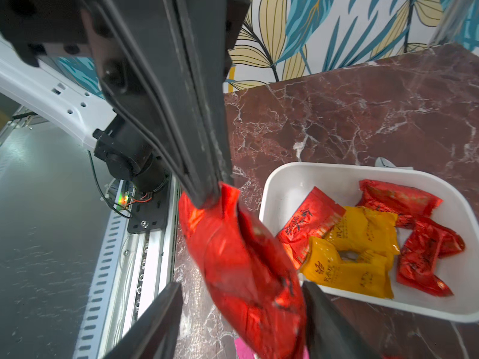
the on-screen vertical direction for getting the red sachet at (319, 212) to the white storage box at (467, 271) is down
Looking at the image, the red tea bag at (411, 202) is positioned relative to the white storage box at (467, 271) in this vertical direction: up.
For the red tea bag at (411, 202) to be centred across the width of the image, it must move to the left.
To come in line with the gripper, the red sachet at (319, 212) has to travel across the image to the left.
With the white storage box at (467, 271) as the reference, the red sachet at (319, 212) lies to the left in the picture.
